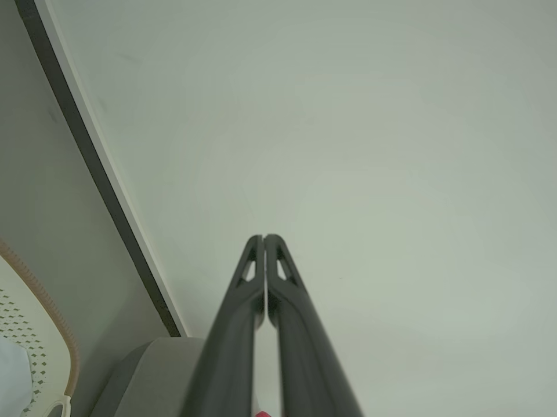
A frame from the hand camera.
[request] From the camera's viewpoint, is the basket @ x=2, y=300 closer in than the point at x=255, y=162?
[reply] Yep
